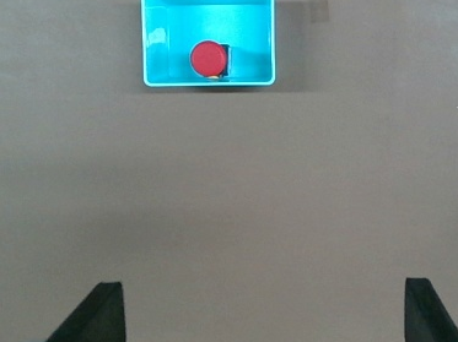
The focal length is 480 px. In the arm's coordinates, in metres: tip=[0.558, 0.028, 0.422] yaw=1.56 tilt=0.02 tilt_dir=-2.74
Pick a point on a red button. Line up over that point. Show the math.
Red button: pixel (210, 57)
Going straight down, the gripper lands at: (292, 136)
Gap right in the picture ≈ -0.085 m
Gap up in the picture ≈ 0.098 m
Picture right, in the arm's axes = (cos(yaw), sin(yaw)) = (cos(1.56), sin(1.56)) = (0.011, 1.000)
Picture up, in the arm's axes = (-sin(yaw), cos(yaw)) = (-1.000, 0.011)
Move = gap right · picture right + gap up · picture up = -0.085 · (0.011, 1.000) + 0.098 · (-1.000, 0.011) = (-0.099, -0.084) m
New position = tip + move = (0.558, 0.028) + (-0.099, -0.084) = (0.459, -0.056) m
Distance to move = √((-0.099)² + (-0.084)²) = 0.130 m
Lined up before the move (within 0.02 m)? 0.130 ≥ 0.02, so no
